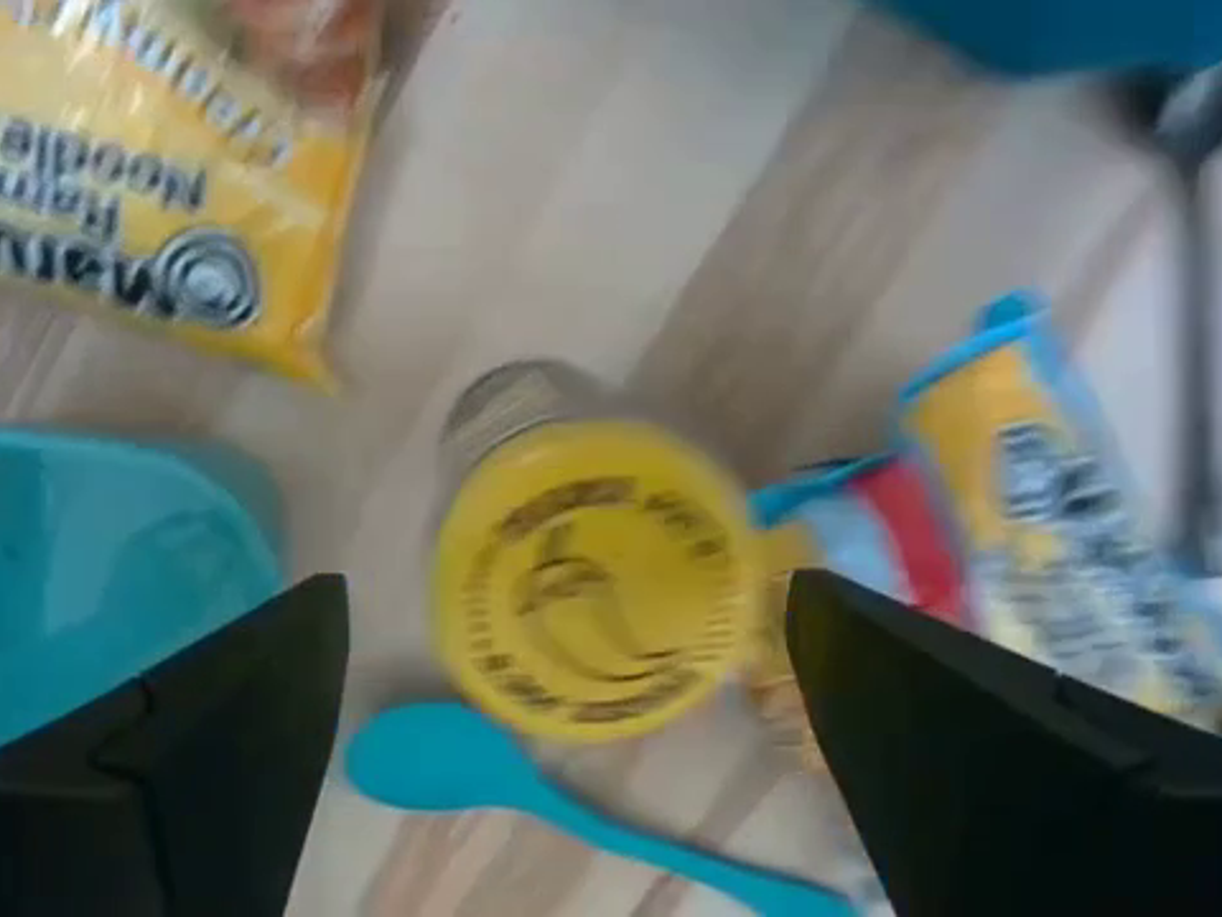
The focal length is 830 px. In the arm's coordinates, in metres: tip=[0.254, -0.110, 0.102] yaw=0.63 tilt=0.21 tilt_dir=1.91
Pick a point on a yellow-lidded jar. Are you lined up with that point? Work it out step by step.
Yellow-lidded jar: at (594, 584)
Going straight down, the gripper lands at: (579, 601)
Error right in the image ≈ 0.002 m
Error up in the image ≈ 0.002 m
Image right, in the arm's axes = (cos(yaw), sin(yaw)) = (cos(0.63), sin(0.63)) = (0.808, 0.589)
Image up, in the arm's axes = (-sin(yaw), cos(yaw)) = (-0.589, 0.808)
Move = error right × image right + error up × image up = 0.002 × (0.808, 0.589) + 0.002 × (-0.589, 0.808) = (0.000, 0.003) m
New position = tip + move = (0.254, -0.110) + (0.000, 0.003) = (0.254, -0.107) m
Length of the move = √(0.000² + 0.003²) = 0.003 m
Lined up (within 0.02 m)? 0.003 < 0.02, so yes
